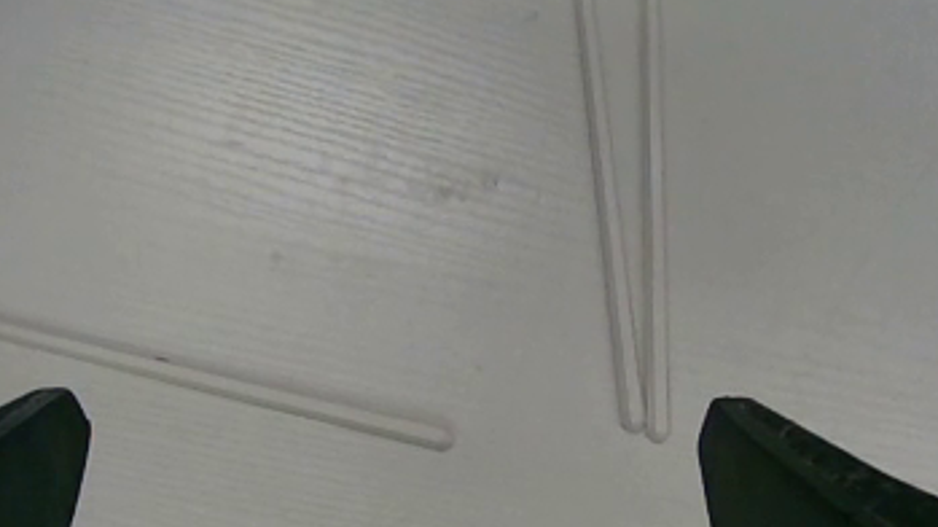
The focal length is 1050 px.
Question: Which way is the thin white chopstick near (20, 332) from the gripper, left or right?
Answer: left

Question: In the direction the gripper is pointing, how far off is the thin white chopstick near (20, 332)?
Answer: approx. 123 millimetres

